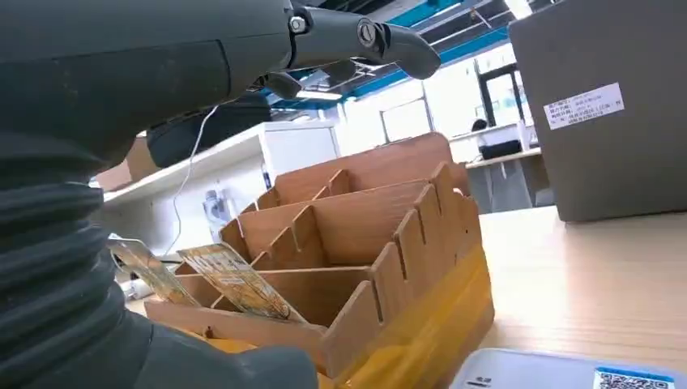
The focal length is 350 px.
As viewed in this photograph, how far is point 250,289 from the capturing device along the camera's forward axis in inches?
5.75

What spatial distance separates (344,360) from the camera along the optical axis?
5.18 inches

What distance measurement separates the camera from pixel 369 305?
0.475 feet

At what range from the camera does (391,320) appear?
0.511 feet

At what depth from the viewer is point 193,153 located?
0.78 meters

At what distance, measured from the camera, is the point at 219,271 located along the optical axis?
149mm

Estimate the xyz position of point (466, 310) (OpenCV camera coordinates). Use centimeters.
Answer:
(7.0, 6.7, 21.2)

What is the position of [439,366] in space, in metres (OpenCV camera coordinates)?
(0.046, 0.087, 0.183)

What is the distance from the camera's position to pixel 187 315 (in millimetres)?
206

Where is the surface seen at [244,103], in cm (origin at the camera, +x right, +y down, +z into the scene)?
(-23.2, -20.9, 74.7)

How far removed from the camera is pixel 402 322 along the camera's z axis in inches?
6.36

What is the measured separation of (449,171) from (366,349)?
0.390 feet

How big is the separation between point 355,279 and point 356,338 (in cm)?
2.9

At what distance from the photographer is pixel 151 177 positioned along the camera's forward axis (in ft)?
2.82
